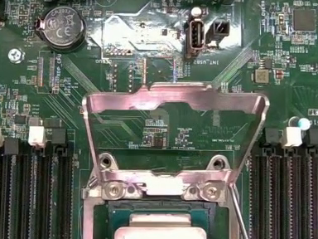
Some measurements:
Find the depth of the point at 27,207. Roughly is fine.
15 centimetres
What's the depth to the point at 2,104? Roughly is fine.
16 centimetres
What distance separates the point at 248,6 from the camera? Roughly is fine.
17 centimetres
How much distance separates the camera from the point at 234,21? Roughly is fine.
17 centimetres
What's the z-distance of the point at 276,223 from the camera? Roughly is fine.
16 centimetres
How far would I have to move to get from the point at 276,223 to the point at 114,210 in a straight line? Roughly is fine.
8 centimetres
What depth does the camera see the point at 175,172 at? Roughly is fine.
16 centimetres
